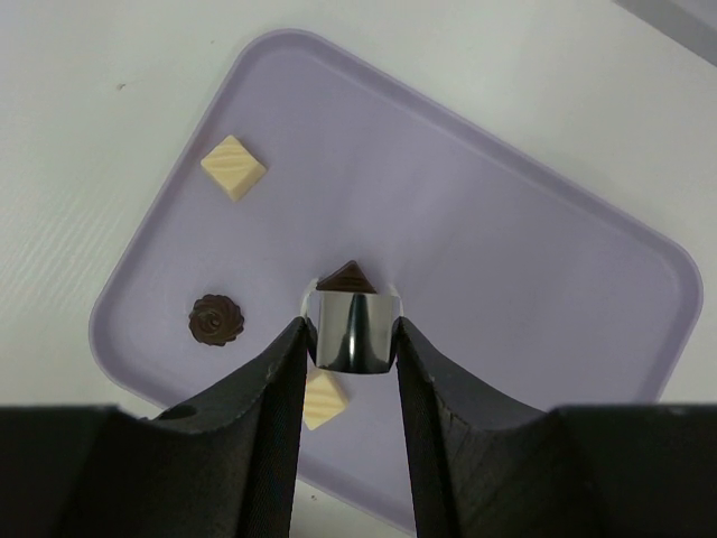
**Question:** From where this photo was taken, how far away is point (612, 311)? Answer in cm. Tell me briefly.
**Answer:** Around 26.5cm.

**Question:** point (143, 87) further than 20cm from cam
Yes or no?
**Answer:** yes

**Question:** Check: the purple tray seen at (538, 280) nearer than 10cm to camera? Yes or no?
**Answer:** no

